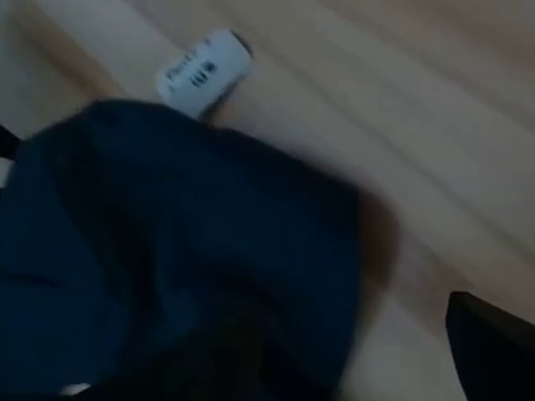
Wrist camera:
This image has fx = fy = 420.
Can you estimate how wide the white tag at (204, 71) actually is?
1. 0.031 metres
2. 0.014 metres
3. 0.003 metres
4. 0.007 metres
1
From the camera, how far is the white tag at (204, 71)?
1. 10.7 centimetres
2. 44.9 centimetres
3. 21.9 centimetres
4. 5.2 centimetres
3
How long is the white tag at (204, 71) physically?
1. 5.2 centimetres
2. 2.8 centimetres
1
